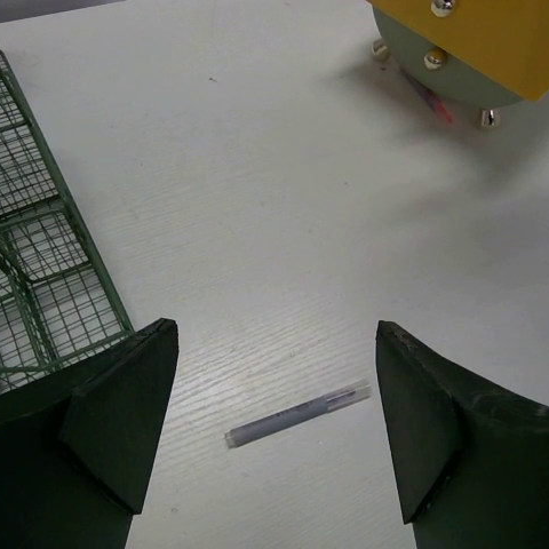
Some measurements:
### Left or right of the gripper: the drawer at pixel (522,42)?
right

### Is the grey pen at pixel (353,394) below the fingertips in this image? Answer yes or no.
yes

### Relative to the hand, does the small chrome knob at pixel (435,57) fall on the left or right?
right

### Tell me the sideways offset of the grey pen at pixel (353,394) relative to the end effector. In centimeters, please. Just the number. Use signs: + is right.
5.5

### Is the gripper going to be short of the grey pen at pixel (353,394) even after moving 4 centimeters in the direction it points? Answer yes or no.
yes

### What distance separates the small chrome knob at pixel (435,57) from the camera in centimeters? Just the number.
44.5

